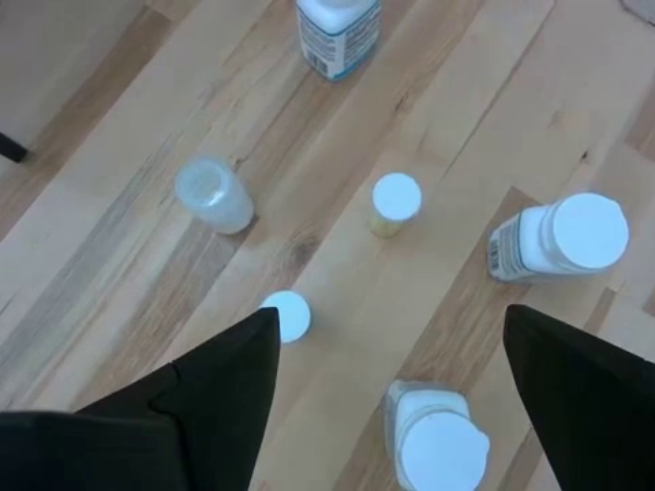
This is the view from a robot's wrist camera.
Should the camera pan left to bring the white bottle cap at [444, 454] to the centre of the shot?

No.

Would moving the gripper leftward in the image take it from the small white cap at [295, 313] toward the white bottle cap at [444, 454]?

No.

